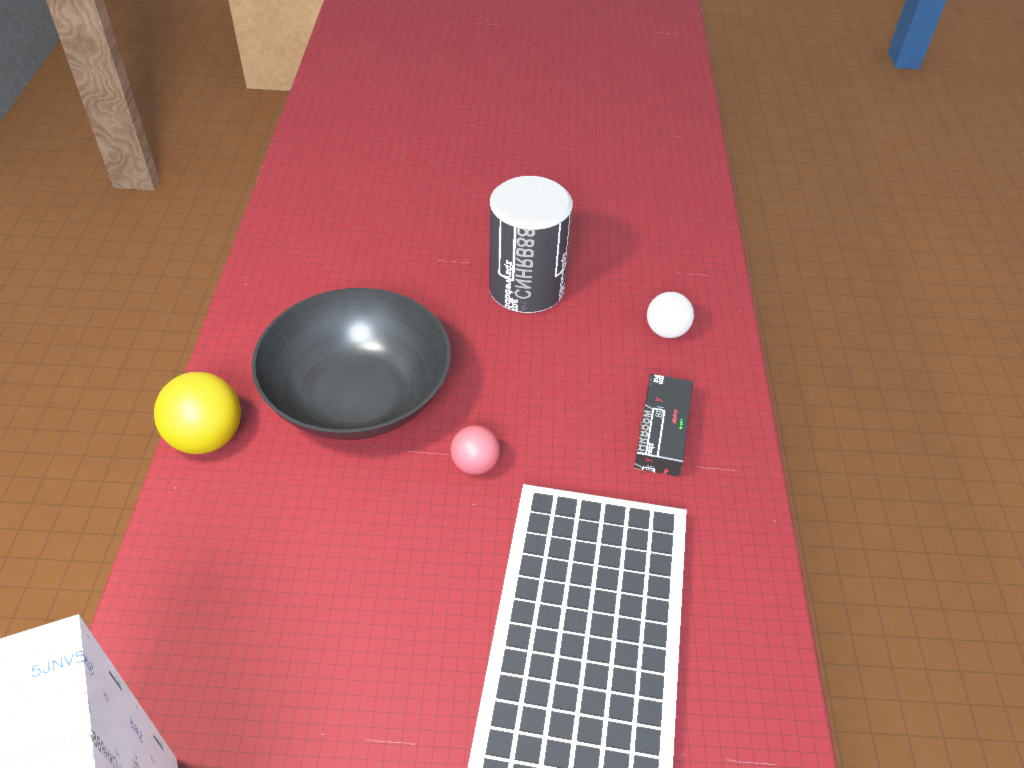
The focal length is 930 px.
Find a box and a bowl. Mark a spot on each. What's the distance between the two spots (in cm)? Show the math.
Box: pixel (664, 425), depth ≈ 77.6 cm
Bowl: pixel (351, 362), depth ≈ 83.7 cm
Gap in the image plane ≈ 27.6 cm
Depth gap = 83.7 − 77.6 = 6.1 cm
Total distance = √(gap in the image plane² + depth gap²) = √(27.6² + 6.1²) = 28.3 cm
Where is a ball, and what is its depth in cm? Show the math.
Position in the image: (475, 450)
Edge pixels: (458, 467), (491, 433)
Size in the image = √((491 − 458)² + (467 − 433)²) = 47 px
Real size ≈ 3.8 cm
Distance = focal length × real size / size in the image = 930 × 3.8 / 47 = 75.2 cm
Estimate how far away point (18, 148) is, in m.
2.073
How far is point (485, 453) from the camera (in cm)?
73.9
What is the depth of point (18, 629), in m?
1.325
